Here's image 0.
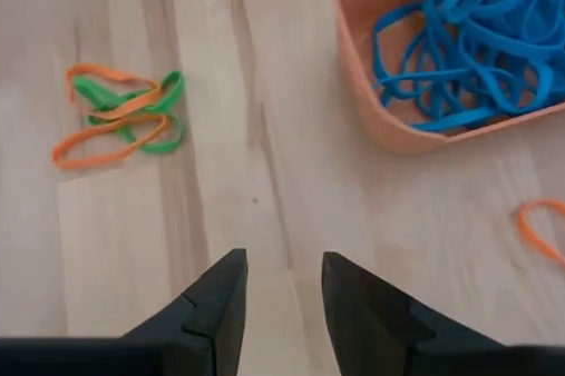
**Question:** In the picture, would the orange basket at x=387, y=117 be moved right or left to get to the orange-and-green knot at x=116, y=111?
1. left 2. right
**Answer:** 1. left

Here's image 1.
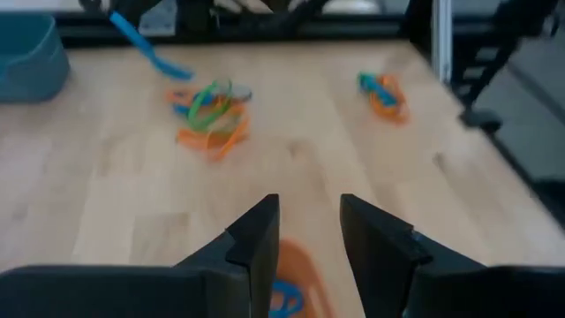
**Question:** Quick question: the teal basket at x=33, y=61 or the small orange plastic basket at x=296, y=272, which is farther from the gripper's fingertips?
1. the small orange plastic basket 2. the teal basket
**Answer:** 2. the teal basket

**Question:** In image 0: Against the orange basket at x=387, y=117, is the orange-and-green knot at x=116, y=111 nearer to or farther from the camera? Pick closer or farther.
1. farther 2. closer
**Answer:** 1. farther

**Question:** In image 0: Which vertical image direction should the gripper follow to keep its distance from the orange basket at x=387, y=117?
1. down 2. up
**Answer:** 1. down

